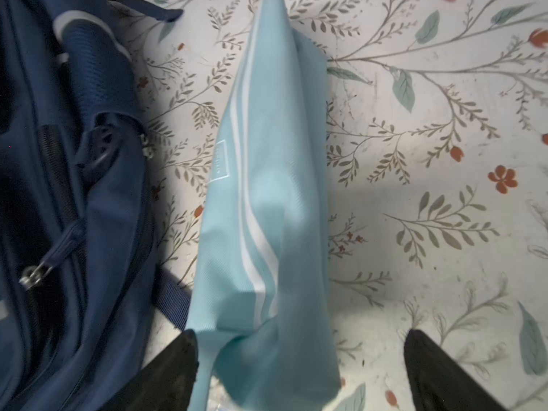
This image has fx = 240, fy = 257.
Give me the side offset to the bag strap located at 169,296, measured from the fingertips. Reply in plain English.
The lateral move that lines the hand up with the bag strap located at 169,296 is 99 millimeters to the left.

The floral table cover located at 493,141 is the target. How far do I shift sideways and vertically to align? Reply in plain English.
To aim the arm at the floral table cover, jog it 131 millimeters to the right and 48 millimeters up.

What side-to-side motion aligns the claw with the metal zip slider located at 34,274? Reply in plain English.
Lining my fingers up with the metal zip slider located at 34,274 takes a sideways move of 160 millimeters to the left.

